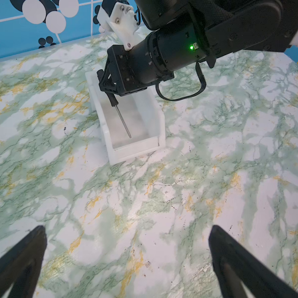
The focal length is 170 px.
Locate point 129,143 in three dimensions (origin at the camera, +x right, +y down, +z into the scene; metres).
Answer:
(-0.045, -0.014, 0.376)

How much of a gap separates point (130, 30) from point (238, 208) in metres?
0.377

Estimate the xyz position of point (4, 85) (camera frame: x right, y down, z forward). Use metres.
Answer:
(-0.359, -0.148, 0.357)

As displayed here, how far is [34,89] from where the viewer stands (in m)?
0.371

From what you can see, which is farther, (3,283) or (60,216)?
(60,216)

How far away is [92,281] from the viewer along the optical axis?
0.873 feet

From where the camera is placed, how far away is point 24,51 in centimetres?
42.5

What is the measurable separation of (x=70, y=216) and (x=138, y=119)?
245 mm

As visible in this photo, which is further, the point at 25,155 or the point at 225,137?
the point at 225,137

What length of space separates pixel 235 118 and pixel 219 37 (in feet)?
1.122

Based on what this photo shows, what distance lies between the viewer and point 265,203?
39.5cm

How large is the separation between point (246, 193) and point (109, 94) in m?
0.345

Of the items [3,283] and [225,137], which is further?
[225,137]

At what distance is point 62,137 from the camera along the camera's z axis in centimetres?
34.2

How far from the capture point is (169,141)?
402 mm

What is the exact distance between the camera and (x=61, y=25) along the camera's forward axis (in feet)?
1.450

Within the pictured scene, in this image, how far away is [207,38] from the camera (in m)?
0.177
